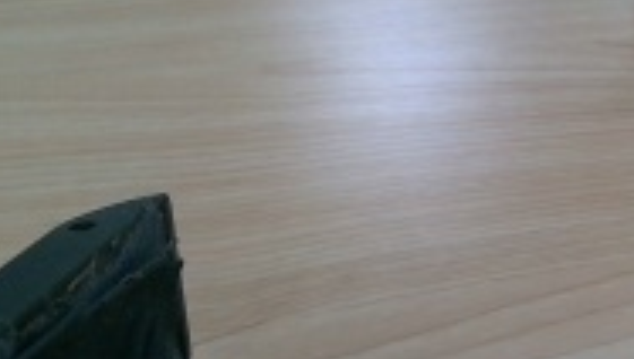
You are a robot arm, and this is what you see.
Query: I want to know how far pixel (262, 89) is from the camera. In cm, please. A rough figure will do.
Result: About 23 cm.
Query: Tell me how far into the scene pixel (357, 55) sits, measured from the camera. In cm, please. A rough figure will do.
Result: Approximately 24 cm.
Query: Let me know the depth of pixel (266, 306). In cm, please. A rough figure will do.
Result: Around 17 cm.
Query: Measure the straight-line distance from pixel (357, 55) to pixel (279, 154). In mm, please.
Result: 53 mm or so.
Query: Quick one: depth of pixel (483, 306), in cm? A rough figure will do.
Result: 17 cm.
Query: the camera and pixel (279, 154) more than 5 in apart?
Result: Yes
